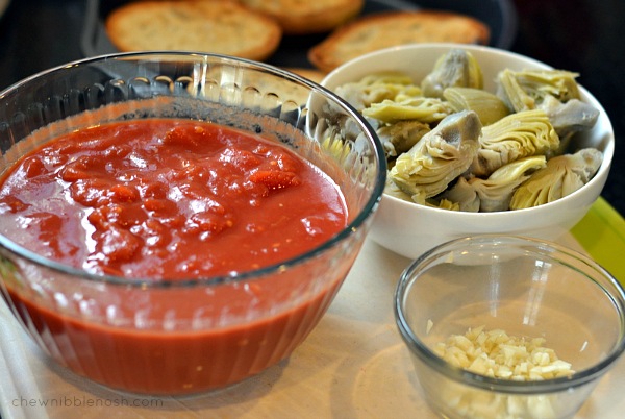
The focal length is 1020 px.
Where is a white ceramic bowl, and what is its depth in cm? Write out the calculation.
Position in the image: (452, 225)
Endpoints: (329, 73), (575, 223)
Size in the image = √((575 − 329)² + (223 − 73)²) = 288 px
Actual size ≈ 13.4 cm
Distance from the camera = focal length × actual size ÷ size in the image = 1020 × 13.4 ÷ 288 = 47.5 cm
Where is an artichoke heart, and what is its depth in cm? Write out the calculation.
Position in the image: (439, 155)
Endpoints: (401, 189), (478, 119)
Size in the image = √((478 − 401)² + (189 − 119)²) = 104 px
Actual size ≈ 4.7 cm
Distance from the camera = focal length × actual size ÷ size in the image = 1020 × 4.7 ÷ 104 = 46.1 cm
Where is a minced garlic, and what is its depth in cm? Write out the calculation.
Position in the image: (502, 355)
Endpoints: (434, 345), (574, 371)
Size in the image = √((574 − 434)² + (371 − 345)²) = 142 px
Actual size ≈ 6.1 cm
Distance from the camera = focal length × actual size ÷ size in the image = 1020 × 6.1 ÷ 142 = 43.8 cm
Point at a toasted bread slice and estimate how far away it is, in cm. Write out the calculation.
Position in the image: (396, 33)
Endpoints: (308, 52), (483, 23)
Size in the image = √((483 − 308)² + (52 − 23)²) = 177 px
Actual size ≈ 13.0 cm
Distance from the camera = focal length × actual size ÷ size in the image = 1020 × 13.0 ÷ 177 = 74.9 cm
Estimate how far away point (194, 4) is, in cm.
77.6
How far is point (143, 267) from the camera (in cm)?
40.3
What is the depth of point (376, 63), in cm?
56.5
